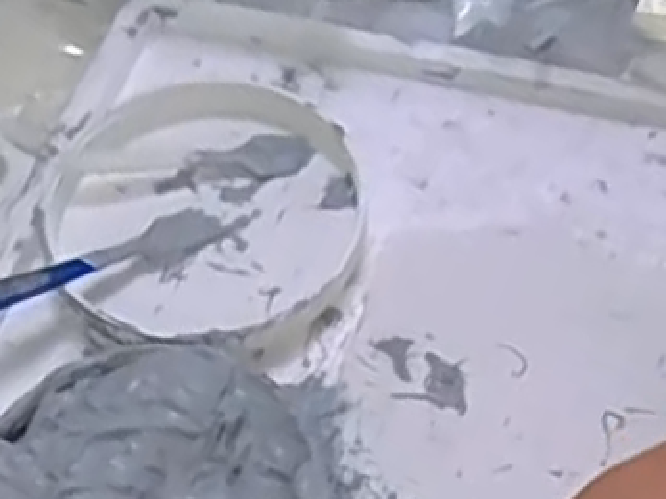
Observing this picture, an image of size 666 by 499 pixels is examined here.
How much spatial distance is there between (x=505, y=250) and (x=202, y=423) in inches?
4.30

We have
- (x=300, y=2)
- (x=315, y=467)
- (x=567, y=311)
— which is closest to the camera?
(x=315, y=467)

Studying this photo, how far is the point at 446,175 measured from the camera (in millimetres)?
404

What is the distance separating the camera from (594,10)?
1.433ft

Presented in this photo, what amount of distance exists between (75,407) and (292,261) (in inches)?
3.15

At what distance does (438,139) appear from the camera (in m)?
0.414

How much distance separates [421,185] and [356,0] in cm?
9.4

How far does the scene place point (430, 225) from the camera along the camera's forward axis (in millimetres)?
393

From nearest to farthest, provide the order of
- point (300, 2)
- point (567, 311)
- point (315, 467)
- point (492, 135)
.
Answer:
point (315, 467)
point (567, 311)
point (492, 135)
point (300, 2)

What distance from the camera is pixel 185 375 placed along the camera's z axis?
35.1cm

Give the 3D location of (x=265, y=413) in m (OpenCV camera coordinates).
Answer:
(-0.019, 0.046, 0.346)

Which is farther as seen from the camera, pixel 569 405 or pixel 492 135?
pixel 492 135

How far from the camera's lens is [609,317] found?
0.368 m

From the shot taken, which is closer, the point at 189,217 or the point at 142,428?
the point at 142,428

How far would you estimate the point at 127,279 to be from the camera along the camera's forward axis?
0.384 m

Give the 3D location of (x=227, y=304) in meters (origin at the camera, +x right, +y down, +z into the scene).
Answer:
(-0.032, 0.017, 0.379)

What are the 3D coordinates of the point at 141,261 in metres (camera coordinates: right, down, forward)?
(-0.059, 0.004, 0.385)

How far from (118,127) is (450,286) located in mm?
123

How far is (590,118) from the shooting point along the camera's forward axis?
0.412 meters

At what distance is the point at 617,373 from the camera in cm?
35.9

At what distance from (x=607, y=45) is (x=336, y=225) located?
12.0 centimetres

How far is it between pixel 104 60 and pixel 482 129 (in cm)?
13.3

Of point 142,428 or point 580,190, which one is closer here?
point 142,428
